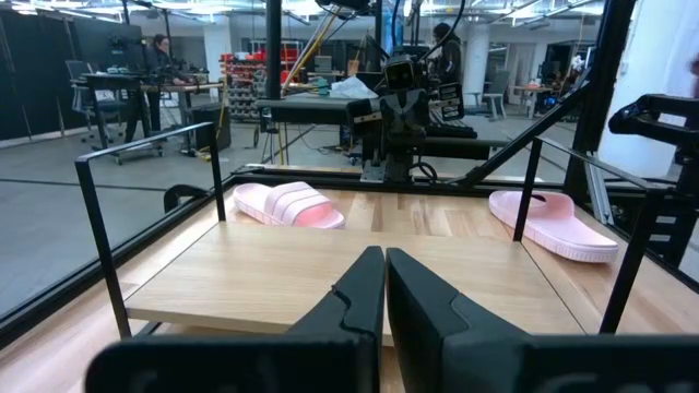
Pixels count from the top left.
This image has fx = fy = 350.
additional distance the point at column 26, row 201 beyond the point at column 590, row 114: 176cm
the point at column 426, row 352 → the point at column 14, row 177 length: 381cm
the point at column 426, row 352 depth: 7cm
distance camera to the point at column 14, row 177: 277cm
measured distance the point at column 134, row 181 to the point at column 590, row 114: 289cm
